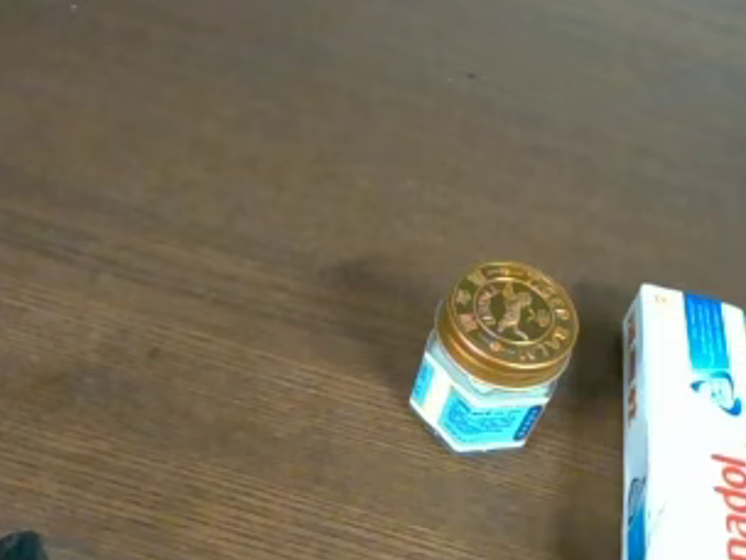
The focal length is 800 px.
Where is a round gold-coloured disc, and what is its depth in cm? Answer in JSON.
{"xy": [509, 315], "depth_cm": 22.4}
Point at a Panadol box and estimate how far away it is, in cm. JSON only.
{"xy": [717, 556], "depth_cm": 21.6}
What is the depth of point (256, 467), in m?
0.235
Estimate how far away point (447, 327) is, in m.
0.222
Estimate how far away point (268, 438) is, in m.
0.242
